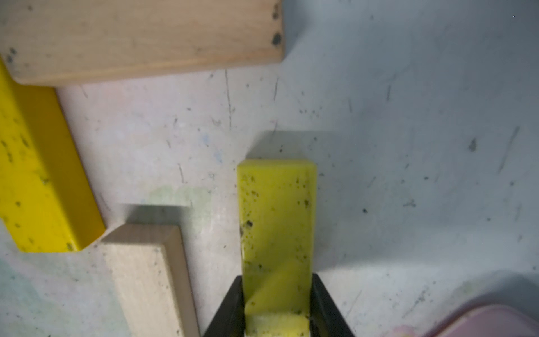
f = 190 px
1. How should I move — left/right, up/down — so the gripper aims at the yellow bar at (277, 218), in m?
0.001 right / 0.043 up
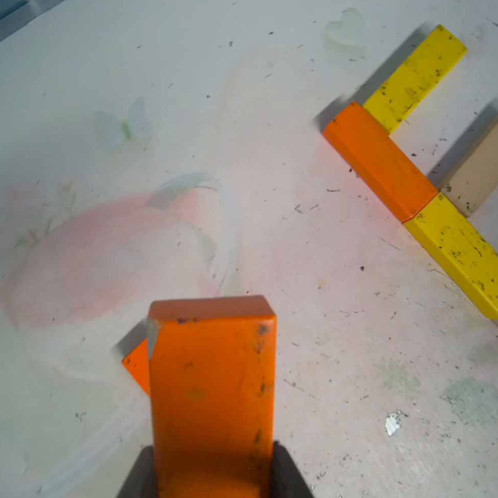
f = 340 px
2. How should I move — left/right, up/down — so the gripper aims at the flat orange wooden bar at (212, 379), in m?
0.001 left / 0.031 up
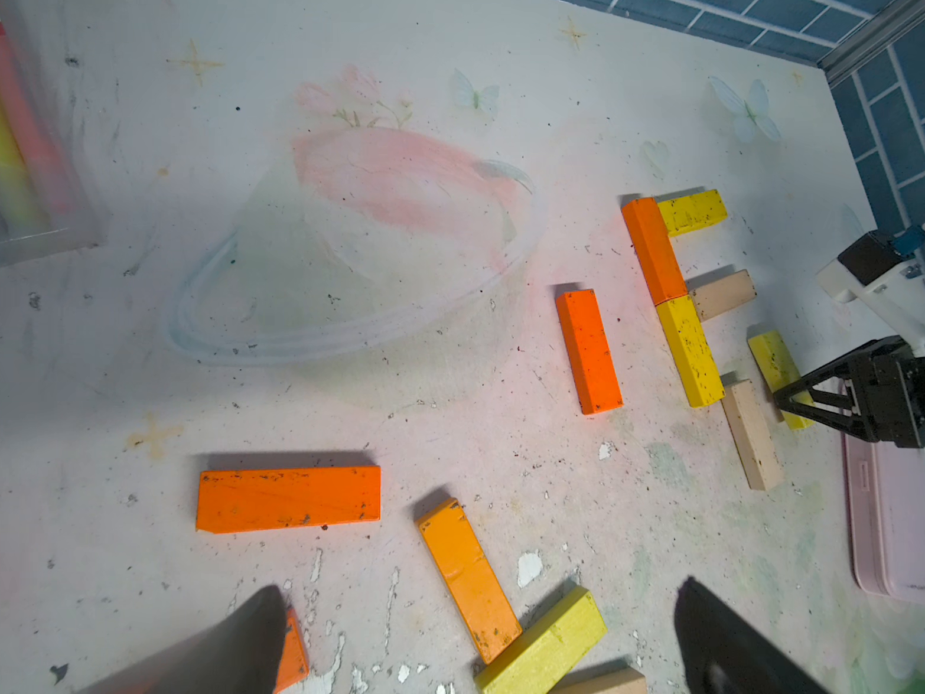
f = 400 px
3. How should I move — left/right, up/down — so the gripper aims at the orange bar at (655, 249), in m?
0.152 right / 0.014 up
